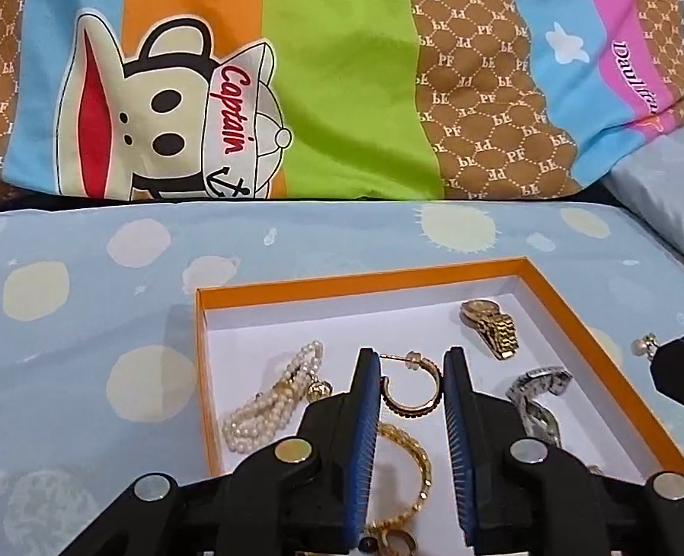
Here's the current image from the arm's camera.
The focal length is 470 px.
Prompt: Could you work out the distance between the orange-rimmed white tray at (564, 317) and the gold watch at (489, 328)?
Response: about 5 cm

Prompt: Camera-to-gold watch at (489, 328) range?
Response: about 27 cm

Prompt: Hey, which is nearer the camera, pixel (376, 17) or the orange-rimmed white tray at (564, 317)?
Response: the orange-rimmed white tray at (564, 317)

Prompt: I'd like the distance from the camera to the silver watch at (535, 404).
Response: about 22 cm

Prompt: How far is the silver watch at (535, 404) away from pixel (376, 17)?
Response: about 36 cm

